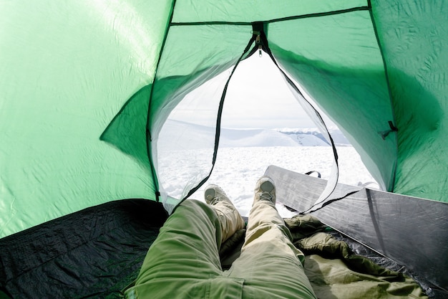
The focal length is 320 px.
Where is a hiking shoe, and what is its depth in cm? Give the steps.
Pixel: (215, 194)
Opposite edges: (204, 192), (230, 200)
Apparent size = sqrt((230 - 204)**2 + (200 - 192)**2) = 27 px
Actual size ~ 12.2 cm
Depth = focal length * actual size / apparent size = 320 * 12.2 / 27 = 144.6 cm
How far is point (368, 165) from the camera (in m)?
1.270
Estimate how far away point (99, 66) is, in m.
1.176
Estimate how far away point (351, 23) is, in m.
1.132
